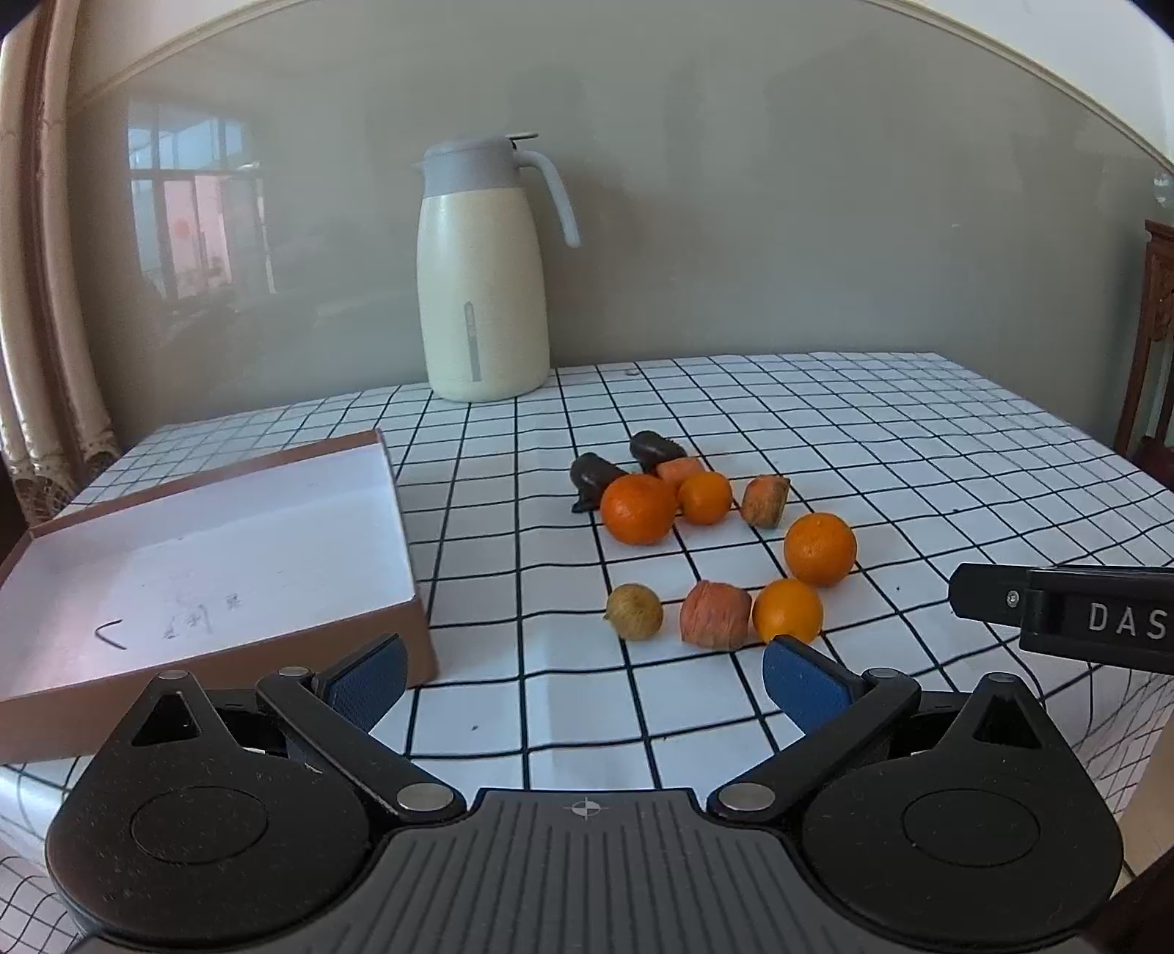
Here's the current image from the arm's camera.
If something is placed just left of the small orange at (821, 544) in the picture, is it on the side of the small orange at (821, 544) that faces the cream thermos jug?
yes

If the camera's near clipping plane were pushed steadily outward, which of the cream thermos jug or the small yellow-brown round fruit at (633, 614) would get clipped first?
the small yellow-brown round fruit

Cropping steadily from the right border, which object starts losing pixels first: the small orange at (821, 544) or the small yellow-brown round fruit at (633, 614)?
the small orange

